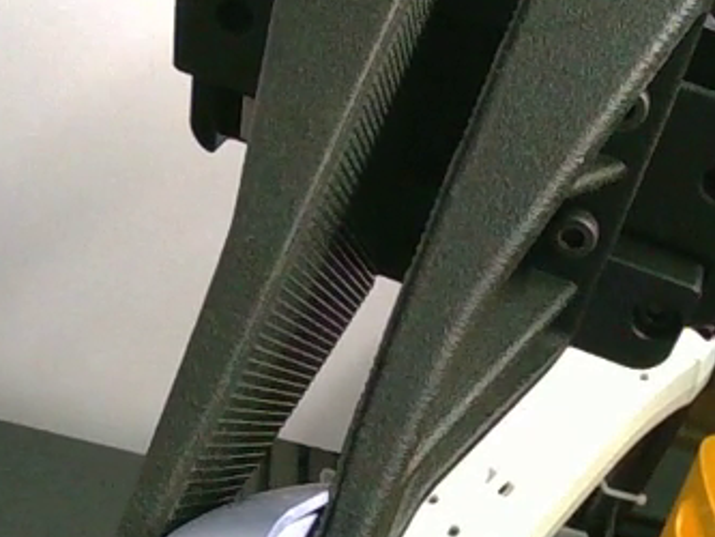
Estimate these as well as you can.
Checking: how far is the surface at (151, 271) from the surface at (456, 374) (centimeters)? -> Roughly 56.7 centimeters
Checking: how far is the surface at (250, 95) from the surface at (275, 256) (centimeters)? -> Roughly 6.0 centimeters
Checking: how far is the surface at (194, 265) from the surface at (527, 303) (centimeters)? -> Roughly 54.5 centimeters
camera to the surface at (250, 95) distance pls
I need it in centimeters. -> Roughly 15.4 centimeters
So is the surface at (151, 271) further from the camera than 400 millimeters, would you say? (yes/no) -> Yes
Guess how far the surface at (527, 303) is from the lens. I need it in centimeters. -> Roughly 13.5 centimeters
